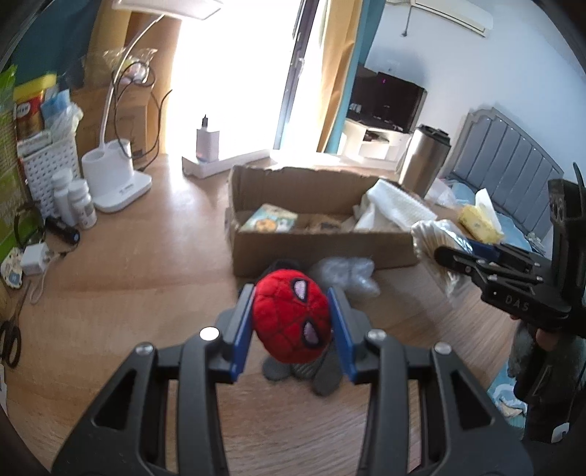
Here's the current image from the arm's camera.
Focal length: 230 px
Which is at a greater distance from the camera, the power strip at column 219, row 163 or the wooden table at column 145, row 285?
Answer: The power strip.
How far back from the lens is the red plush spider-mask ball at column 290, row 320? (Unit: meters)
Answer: About 0.097 m.
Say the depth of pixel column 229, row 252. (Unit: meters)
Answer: About 0.245 m.
